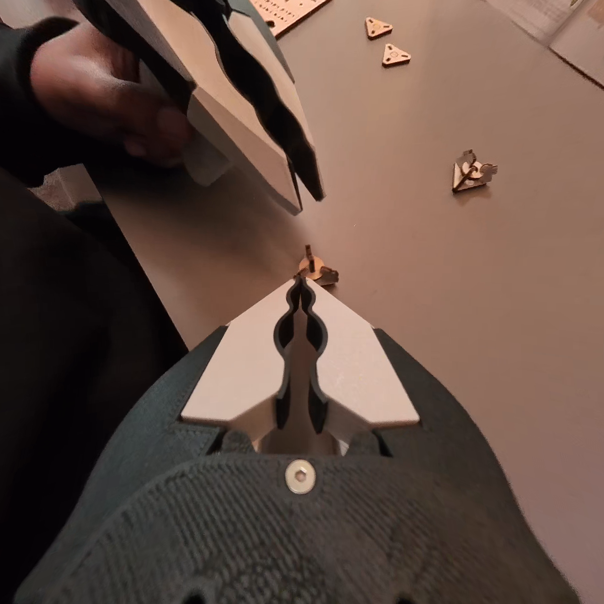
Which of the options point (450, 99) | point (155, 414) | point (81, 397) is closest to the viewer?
point (155, 414)

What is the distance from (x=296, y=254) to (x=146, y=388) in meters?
0.132

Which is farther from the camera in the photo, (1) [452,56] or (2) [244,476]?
(1) [452,56]

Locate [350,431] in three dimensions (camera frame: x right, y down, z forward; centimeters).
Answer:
(1.3, 3.5, 6.9)

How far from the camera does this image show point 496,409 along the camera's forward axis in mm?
156

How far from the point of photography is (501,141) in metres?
0.221

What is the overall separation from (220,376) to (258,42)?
16.8cm

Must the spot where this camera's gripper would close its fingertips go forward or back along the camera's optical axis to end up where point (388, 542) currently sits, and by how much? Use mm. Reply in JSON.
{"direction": "back", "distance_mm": 111}

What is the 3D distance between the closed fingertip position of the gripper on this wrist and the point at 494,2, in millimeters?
396

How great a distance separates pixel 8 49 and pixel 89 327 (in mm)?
163

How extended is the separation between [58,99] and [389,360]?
226 millimetres

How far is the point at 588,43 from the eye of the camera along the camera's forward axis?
0.239m

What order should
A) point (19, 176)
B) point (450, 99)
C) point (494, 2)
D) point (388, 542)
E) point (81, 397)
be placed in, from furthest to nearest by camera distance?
1. point (494, 2)
2. point (450, 99)
3. point (19, 176)
4. point (81, 397)
5. point (388, 542)

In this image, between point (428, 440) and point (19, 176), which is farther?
point (19, 176)

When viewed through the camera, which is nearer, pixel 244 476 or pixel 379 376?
pixel 244 476

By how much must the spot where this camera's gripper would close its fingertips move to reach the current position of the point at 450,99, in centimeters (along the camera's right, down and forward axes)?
(13.7, -17.3, 8.3)

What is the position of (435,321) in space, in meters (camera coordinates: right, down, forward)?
(0.091, 0.013, 0.172)

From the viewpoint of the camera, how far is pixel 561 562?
134mm

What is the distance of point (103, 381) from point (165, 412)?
12.0 cm

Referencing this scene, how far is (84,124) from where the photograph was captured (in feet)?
0.521

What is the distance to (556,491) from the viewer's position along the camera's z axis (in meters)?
0.144

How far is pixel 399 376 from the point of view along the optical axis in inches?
2.99

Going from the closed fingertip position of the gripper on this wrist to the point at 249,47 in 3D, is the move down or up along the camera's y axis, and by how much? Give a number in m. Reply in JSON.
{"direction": "up", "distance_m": 0.112}

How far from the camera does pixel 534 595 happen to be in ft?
0.122

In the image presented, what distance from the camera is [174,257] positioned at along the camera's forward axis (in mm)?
182

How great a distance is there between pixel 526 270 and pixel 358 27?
29.3cm

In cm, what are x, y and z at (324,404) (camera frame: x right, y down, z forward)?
(0.6, 2.8, 7.0)
